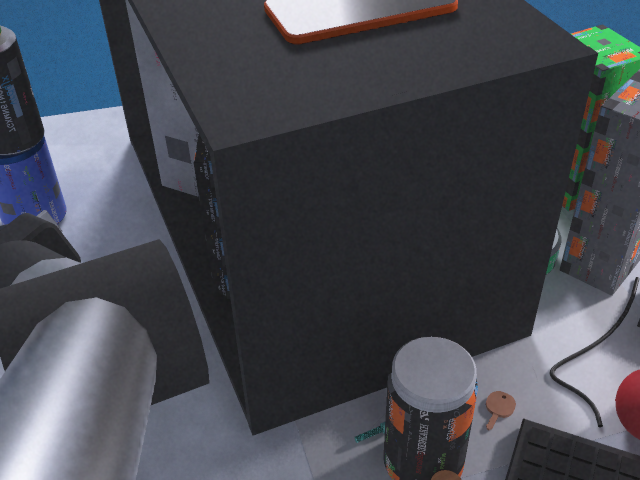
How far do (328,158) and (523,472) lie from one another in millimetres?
320

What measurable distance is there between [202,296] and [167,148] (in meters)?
0.19

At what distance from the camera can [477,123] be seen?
579 mm

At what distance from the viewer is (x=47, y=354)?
1.190ft

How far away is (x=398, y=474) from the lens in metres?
0.66

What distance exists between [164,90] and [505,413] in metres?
0.48

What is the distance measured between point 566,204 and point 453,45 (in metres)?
0.40

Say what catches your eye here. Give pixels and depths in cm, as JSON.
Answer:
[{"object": "jar", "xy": [429, 409], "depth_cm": 58.8}]

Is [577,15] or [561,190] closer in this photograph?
[561,190]

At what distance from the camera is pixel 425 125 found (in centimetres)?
56.1

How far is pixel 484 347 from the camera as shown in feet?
2.54

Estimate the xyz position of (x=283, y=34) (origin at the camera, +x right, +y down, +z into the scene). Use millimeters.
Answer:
(-28, -156, 607)

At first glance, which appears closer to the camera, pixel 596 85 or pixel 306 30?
pixel 306 30

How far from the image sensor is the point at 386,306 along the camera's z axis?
0.67 m

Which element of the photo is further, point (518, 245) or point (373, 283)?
point (518, 245)

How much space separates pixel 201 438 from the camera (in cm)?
71.4

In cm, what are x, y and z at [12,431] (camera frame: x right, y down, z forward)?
(-11.1, 6.9, 28.9)

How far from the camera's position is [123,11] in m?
0.93
